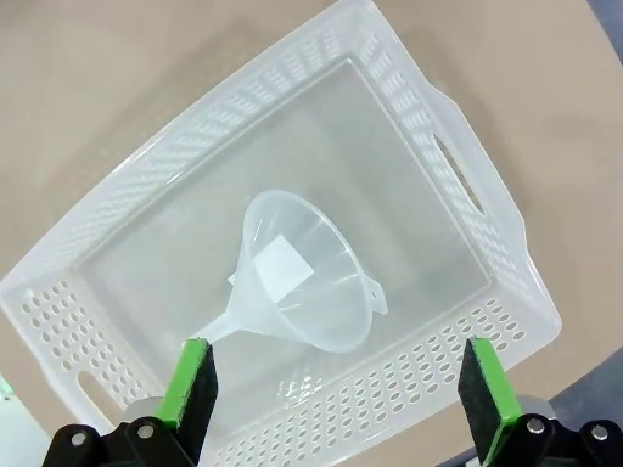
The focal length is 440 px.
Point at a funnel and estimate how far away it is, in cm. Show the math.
Position in the image: (302, 286)
Endpoints: (238, 262), (372, 314)
Size in the image = sqrt((372 - 238)^2 + (314 - 262)^2) = 144 px
Physical size: about 9.9 cm
Distance = focal length * physical size / size in the image = 440 * 9.9 / 144 = 30.2 cm
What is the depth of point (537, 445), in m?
0.084
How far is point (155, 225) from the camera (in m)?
0.295
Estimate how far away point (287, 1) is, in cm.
26.2
